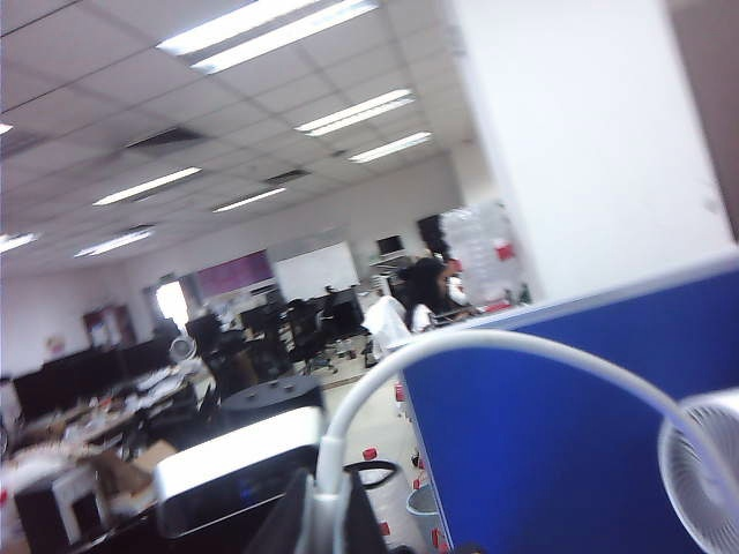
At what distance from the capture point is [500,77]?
1596mm

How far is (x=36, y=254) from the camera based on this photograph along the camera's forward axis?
524.3cm

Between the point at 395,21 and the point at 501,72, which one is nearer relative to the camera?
the point at 501,72

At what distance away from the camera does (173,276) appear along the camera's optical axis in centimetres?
563.6

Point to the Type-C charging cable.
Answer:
(485,344)

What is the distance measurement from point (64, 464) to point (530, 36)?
2.574m

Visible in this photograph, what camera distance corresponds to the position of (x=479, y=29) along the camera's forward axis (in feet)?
5.267

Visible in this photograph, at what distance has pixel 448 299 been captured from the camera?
9.012ft

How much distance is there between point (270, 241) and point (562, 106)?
461.8 centimetres

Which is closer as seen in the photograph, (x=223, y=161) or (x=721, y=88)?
(x=721, y=88)

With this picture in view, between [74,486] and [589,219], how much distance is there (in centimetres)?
232.3

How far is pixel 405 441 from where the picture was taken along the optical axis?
3020 millimetres

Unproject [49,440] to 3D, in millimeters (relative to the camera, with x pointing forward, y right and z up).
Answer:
(2934, -1822, -920)

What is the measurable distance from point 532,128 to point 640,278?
0.994 meters

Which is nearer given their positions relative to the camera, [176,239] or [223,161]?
[223,161]

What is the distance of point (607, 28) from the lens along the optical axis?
153.8 cm

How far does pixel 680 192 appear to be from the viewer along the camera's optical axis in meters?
1.530

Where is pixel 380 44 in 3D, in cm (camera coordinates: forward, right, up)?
(307.0, 2.4, 134.5)
